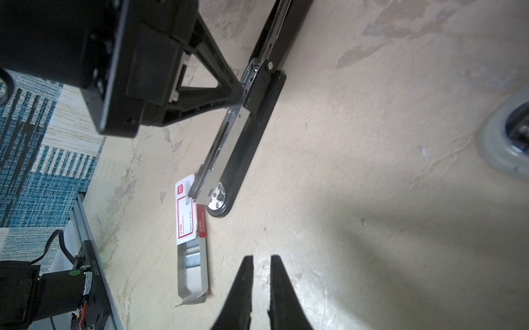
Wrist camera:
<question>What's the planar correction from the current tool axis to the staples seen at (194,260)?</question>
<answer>0.068 metres to the left, then 0.085 metres down.</answer>
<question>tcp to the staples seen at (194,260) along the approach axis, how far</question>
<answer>0.069 metres.</answer>
